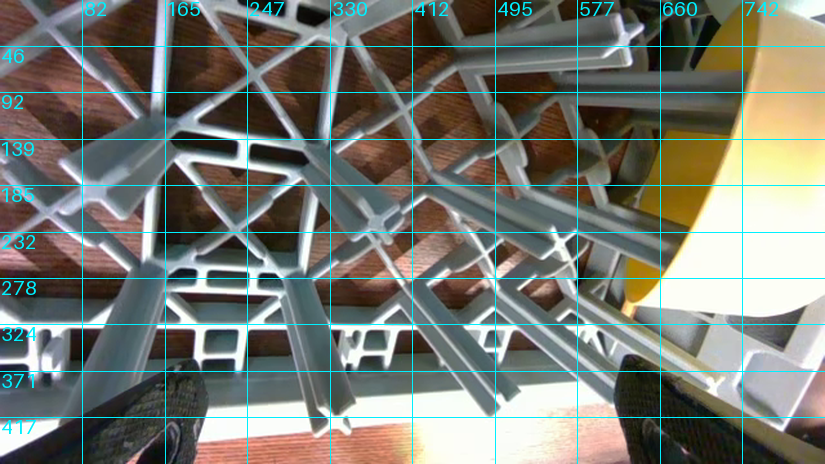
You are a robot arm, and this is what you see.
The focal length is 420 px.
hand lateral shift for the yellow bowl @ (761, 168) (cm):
right by 9.7
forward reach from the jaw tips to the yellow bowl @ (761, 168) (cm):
4.1
